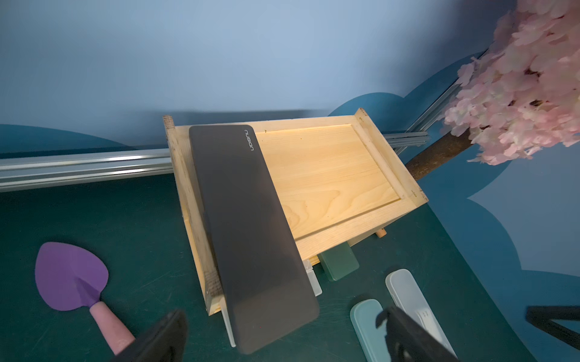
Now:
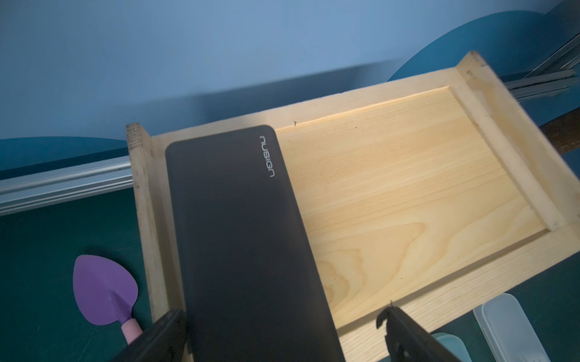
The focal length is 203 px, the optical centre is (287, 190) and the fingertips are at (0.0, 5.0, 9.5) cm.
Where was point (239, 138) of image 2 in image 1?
[232, 129]
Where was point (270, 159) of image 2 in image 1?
[251, 141]
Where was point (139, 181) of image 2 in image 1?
[175, 146]
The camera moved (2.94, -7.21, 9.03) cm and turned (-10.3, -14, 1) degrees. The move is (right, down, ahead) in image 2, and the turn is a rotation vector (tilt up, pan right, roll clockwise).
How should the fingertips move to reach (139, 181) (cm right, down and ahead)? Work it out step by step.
Same point in image 1: (175, 146)
Lens distortion: small
Without the rotation = (175, 146) rotated by (10.3, 14, -1) degrees = (228, 114)
Shift in x = 228 − 139 = 89 px
Pixels from centre = 228 − 287 = -59 px
Depth = (focal length × move right − pixels from centre × move ahead) ÷ shift = (203 × 2.94 − (-59) × 9.03) ÷ 89 = (596.82 − (-532.77)) ÷ 89 = 1129.59 ÷ 89 = 12.7 cm
Right of the camera = (x − centre x) × depth ÷ focal length = (139 − 287) × 12.7 ÷ 203 = -9.3 cm
Down from the camera = (y − centre y) × depth ÷ focal length = (181 − 190) × 12.7 ÷ 203 = -0.6 cm
Offset = (right, down, depth) − fingertips = (-9.3, -0.6, 12.7) − (0.0, 5.0, 9.5) = (-9.3, -5.6, 3.2) cm
Between the fingers? no
